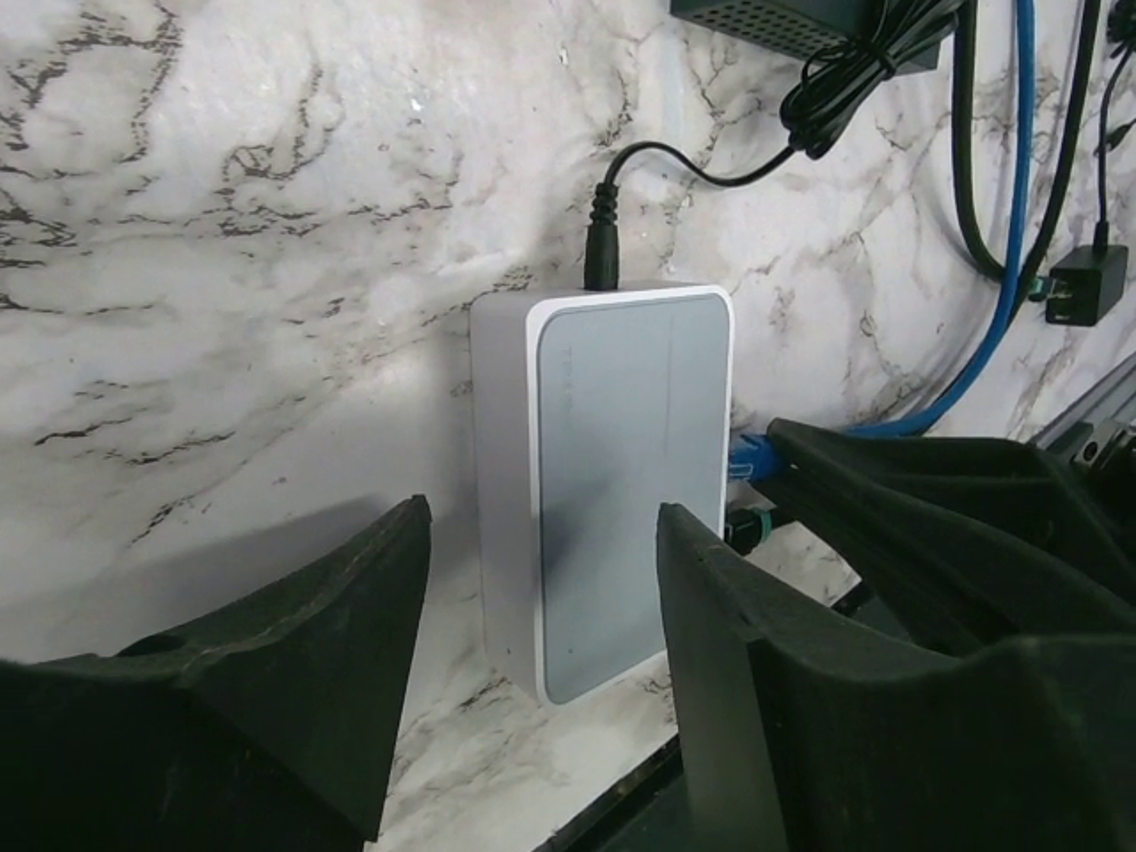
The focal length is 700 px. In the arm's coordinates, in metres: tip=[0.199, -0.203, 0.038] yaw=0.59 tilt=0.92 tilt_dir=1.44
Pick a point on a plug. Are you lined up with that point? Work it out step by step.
Plug: at (1090, 279)
Where the gripper would land if it went straight down: (515, 510)
Error right in the picture: about 0.394 m
Error up in the picture: about 0.046 m
Picture right, in the arm's axes = (cos(yaw), sin(yaw)) = (cos(0.59), sin(0.59)) = (0.831, 0.556)
Picture up, in the arm's axes = (-sin(yaw), cos(yaw)) = (-0.556, 0.831)
Move = error right * picture right + error up * picture up = 0.394 * (0.831, 0.556) + 0.046 * (-0.556, 0.831) = (0.302, 0.257) m
Target = tip + move = (0.199, -0.203) + (0.302, 0.257) = (0.501, 0.054) m
Distance to move = sqrt(0.302^2 + 0.257^2) = 0.397 m
Lined up (within 0.02 m)? 0.397 >= 0.02, so no
